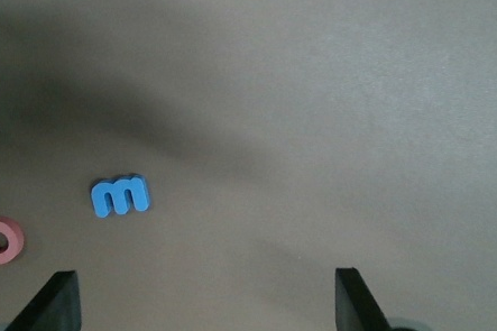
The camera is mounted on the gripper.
**fingertips to the blue letter at (120, 193) under 90 millimetres?**
no

